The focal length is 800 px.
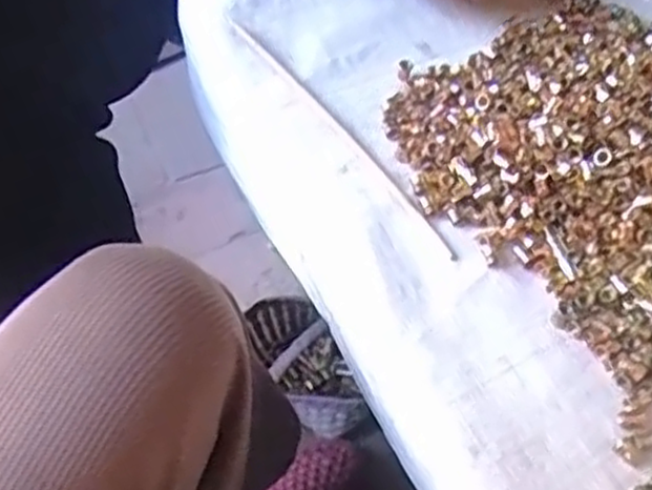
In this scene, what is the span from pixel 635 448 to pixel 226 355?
195mm

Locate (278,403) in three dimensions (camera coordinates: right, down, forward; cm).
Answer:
(-3.4, 11.4, 58.0)

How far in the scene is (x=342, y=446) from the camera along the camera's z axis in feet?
2.511

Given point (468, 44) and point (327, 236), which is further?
point (468, 44)

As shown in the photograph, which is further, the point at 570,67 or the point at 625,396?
the point at 570,67

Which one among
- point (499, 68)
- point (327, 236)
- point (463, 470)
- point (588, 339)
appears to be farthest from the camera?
point (499, 68)

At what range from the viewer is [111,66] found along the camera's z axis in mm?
602

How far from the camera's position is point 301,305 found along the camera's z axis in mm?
822

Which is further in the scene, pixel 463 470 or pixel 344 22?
pixel 344 22

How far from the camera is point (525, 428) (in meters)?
0.375

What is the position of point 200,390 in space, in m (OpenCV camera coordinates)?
(-0.058, 0.067, 0.372)

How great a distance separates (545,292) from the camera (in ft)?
1.366

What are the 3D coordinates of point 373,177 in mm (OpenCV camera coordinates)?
(27, -39, 458)

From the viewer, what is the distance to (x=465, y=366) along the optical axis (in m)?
0.392

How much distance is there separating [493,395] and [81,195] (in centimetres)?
41.4

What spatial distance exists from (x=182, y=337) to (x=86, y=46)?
1.069ft

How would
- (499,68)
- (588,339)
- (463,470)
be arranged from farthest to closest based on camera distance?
1. (499,68)
2. (588,339)
3. (463,470)

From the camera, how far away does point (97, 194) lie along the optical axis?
66.8 cm

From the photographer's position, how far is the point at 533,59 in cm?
50.8

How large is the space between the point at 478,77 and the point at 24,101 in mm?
335

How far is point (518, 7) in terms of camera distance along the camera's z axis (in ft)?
1.793

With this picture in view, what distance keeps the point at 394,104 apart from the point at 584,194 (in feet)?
0.425

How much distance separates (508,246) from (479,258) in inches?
0.69
